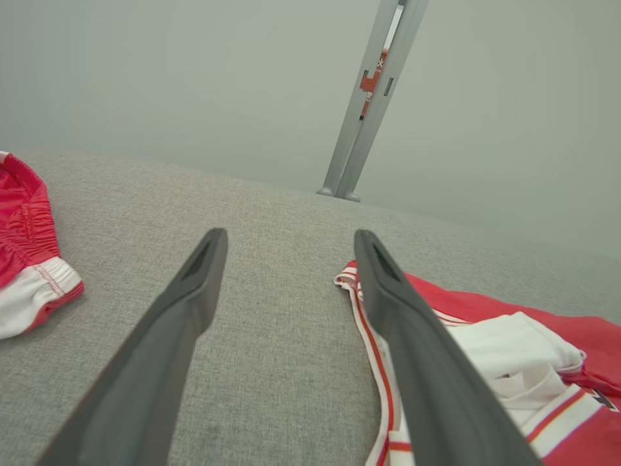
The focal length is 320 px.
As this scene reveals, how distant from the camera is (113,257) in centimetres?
22.5

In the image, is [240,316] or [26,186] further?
[26,186]

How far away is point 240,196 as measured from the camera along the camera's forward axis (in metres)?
0.356

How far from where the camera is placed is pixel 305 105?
2.112 ft

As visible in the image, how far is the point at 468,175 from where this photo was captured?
0.762 metres

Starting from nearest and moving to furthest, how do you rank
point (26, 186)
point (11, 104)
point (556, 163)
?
point (26, 186) → point (11, 104) → point (556, 163)

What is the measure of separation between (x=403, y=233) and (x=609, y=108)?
67.9 cm

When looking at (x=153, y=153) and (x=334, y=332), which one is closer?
(x=334, y=332)

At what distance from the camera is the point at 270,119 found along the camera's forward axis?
2.143 feet

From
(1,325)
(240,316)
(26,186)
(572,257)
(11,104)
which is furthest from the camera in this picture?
(11,104)

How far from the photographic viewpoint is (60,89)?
582 mm

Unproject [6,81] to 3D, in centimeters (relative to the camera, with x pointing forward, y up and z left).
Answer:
(56.2, 31.5, 62.6)

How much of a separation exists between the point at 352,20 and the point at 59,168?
21.22 inches

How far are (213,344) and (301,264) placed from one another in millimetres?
108

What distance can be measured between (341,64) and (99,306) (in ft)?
1.951

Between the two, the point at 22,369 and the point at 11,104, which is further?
the point at 11,104

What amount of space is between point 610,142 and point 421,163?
43.2cm

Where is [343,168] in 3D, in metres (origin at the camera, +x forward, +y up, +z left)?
(0.729, 0.148, -0.076)

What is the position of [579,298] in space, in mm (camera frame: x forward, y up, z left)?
(364, -70, -290)

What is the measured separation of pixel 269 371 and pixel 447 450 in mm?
149

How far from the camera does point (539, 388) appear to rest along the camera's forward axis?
0.202 meters

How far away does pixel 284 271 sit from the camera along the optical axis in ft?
0.860

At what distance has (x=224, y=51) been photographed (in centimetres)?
57.6
